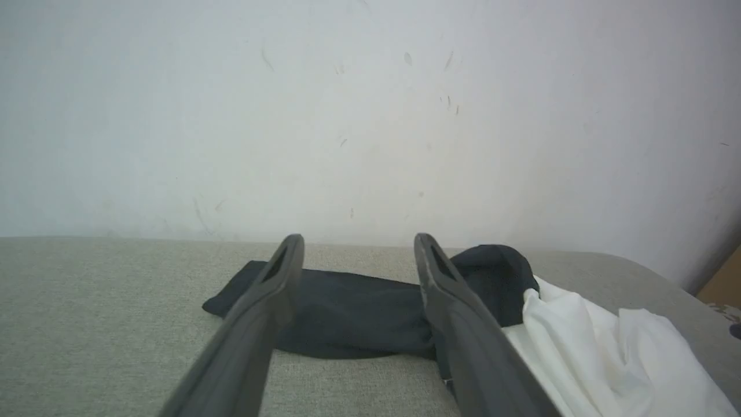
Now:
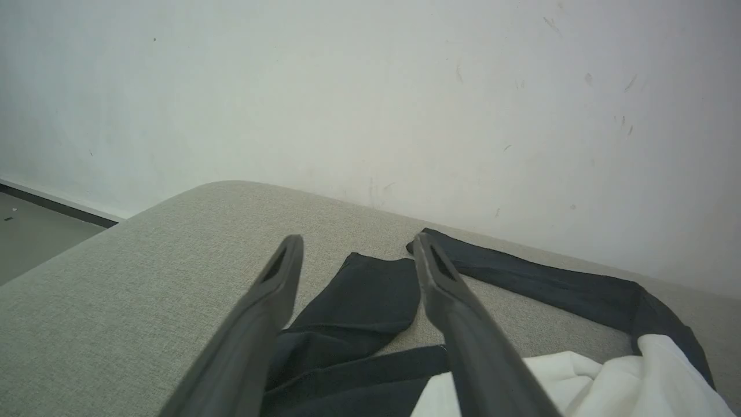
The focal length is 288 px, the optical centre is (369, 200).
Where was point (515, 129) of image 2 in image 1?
[348, 120]
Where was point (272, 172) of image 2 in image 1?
[50, 213]
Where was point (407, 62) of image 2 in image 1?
[199, 48]
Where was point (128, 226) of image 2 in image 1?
out of view
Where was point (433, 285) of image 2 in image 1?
on the gripper
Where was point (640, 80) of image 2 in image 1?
[457, 58]
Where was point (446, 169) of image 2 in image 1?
[284, 174]
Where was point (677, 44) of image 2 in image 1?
[485, 18]
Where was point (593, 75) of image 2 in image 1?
[413, 55]
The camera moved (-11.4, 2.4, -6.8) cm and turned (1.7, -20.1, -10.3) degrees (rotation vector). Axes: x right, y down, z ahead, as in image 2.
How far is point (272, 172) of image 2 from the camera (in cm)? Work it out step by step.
In image 1: (50, 213)
Lens distortion: too large to triangulate
Depth ≈ 67.7 cm
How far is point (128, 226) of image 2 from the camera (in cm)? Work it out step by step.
In image 1: out of view, so can't triangulate
Depth ≈ 36.1 cm
